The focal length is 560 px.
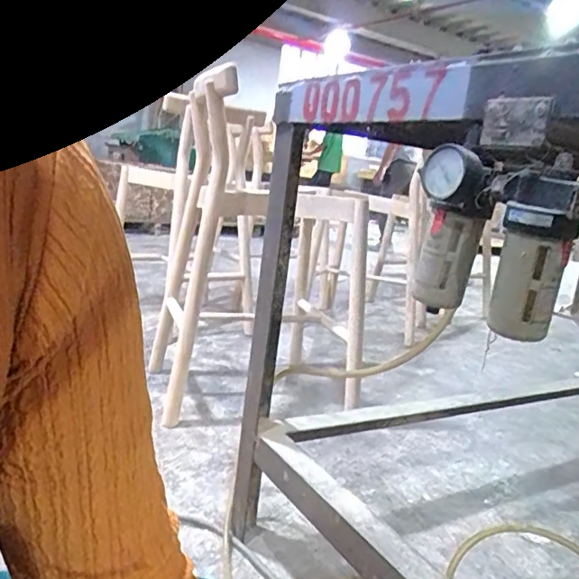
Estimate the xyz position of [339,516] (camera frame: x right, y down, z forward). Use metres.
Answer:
(0.066, 0.300, 0.741)

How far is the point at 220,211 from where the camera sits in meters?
1.33

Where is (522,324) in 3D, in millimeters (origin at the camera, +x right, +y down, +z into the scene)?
(203, 30, 488)

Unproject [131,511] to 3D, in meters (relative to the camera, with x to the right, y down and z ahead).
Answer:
(-0.082, 0.116, 0.292)

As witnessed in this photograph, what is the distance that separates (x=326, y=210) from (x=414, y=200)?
42.1cm

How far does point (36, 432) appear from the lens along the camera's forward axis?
0.25 metres

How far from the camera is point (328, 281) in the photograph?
266.8 cm

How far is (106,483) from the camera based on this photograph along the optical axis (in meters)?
0.28

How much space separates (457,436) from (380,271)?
150.0 cm

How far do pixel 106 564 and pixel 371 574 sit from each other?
1.571 feet

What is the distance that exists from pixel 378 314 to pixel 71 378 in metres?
2.44

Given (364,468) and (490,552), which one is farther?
(364,468)

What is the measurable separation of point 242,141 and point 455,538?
1.38m

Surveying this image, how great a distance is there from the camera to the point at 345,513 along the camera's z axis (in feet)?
2.41

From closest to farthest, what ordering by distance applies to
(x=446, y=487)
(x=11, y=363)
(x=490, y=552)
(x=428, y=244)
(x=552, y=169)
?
(x=11, y=363) < (x=552, y=169) < (x=428, y=244) < (x=490, y=552) < (x=446, y=487)

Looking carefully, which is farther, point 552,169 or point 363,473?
point 363,473

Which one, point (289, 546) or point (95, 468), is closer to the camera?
point (95, 468)

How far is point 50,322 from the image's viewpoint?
0.736 feet

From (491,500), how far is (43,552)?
1.11 meters

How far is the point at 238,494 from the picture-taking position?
0.95 metres

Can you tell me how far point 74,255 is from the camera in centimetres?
22.8

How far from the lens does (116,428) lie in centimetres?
27.1

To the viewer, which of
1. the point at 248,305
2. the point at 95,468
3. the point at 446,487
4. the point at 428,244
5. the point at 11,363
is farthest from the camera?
the point at 248,305
